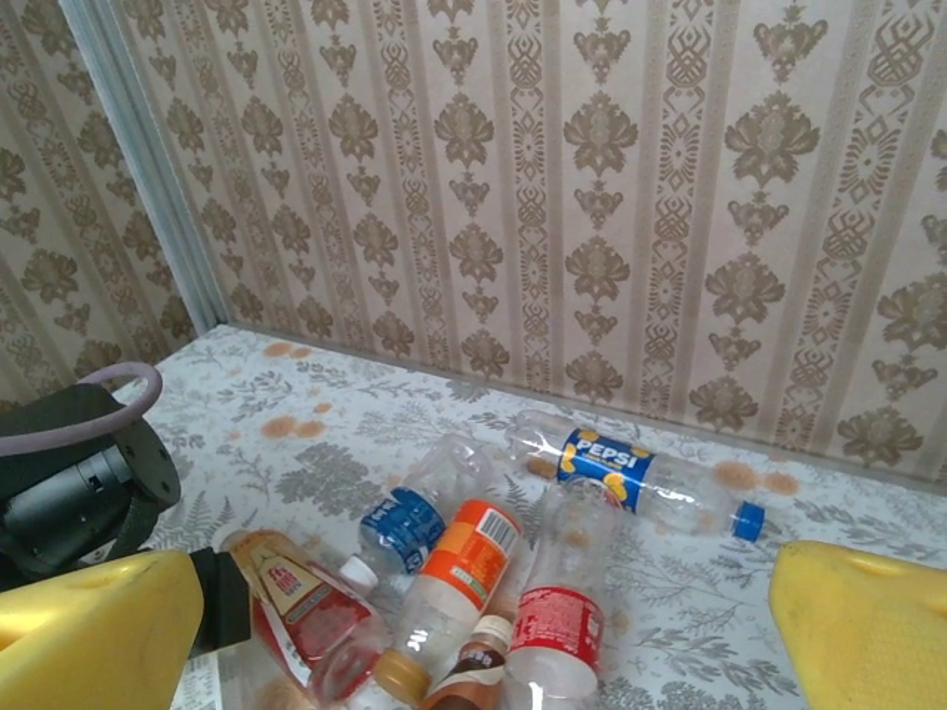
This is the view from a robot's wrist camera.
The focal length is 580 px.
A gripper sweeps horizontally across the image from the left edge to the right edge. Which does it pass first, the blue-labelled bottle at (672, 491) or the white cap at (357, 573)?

the white cap

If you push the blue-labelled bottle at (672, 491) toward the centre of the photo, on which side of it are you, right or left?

right

